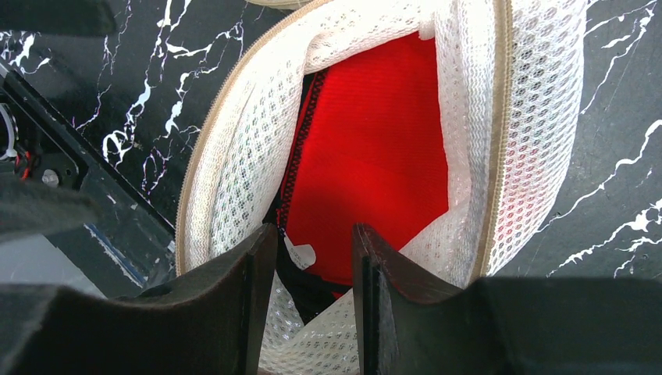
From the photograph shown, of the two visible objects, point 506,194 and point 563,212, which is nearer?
point 506,194

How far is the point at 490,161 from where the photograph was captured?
96 millimetres

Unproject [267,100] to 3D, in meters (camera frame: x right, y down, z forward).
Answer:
(-0.023, -0.033, 0.123)

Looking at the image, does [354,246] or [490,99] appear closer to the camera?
[490,99]

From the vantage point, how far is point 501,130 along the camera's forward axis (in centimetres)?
9.3

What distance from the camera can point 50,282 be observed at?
379 millimetres

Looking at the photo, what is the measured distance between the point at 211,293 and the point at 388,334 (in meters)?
0.037

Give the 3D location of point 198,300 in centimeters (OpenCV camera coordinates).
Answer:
(-2.5, 2.0, 6.2)

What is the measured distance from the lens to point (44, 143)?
1.073 feet

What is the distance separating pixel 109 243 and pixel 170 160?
124 millimetres

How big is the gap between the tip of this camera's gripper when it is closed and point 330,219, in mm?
10

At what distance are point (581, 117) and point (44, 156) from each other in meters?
0.447

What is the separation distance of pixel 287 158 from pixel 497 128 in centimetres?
7.9

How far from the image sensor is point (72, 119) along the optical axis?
0.313 meters

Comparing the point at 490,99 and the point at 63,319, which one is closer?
the point at 63,319

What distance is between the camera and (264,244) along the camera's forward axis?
11.6 cm

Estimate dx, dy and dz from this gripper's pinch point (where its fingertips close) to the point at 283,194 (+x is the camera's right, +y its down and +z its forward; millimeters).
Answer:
(-13, -16, 2)

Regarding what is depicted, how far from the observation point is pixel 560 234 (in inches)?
8.08

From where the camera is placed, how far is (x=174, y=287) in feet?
0.253

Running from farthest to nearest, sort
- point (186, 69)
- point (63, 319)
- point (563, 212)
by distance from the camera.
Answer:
point (186, 69)
point (563, 212)
point (63, 319)

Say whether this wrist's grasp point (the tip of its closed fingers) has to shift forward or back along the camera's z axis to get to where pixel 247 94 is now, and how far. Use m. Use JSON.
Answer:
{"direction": "back", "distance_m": 0.027}

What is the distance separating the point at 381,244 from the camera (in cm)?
11.4

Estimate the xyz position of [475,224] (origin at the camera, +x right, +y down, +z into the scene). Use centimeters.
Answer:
(4.4, 1.0, 10.2)

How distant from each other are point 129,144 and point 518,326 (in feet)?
1.099

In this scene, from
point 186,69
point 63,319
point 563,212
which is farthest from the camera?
point 186,69

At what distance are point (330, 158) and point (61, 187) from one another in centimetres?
32.3

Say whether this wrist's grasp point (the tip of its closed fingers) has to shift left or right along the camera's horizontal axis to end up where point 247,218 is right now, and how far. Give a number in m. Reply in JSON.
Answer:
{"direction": "left", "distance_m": 0.025}
